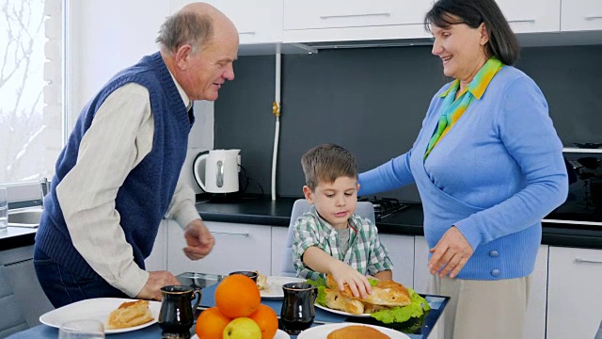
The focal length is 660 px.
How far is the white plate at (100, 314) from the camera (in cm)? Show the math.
Opposite edges: (40, 316), (158, 316)
Physical size ≈ 25.6 cm
Size in pixels = 158 - 40 = 118 px
Distance from the camera = focal length × physical size / size in pixels = 660 × 25.6 / 118 = 143.2 cm
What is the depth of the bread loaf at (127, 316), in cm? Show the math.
Opposite edges: (106, 325), (153, 318)
Physical size ≈ 9.7 cm
Size in pixels = √((153 - 106)² + (325 - 318)²) = 48 px
Distance from the camera = focal length × physical size / size in pixels = 660 × 9.7 / 48 = 133.4 cm
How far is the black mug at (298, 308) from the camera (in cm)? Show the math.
Opposite edges: (300, 282), (296, 335)
Physical size ≈ 10.8 cm
Size in pixels = √((300 - 296)² + (335 - 282)²) = 53 px
Distance from the camera = focal length × physical size / size in pixels = 660 × 10.8 / 53 = 134.5 cm
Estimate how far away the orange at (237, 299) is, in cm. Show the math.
Opposite edges: (214, 296), (260, 296)
Physical size ≈ 8.2 cm
Size in pixels = 260 - 214 = 46 px
Distance from the camera = focal length × physical size / size in pixels = 660 × 8.2 / 46 = 117.7 cm
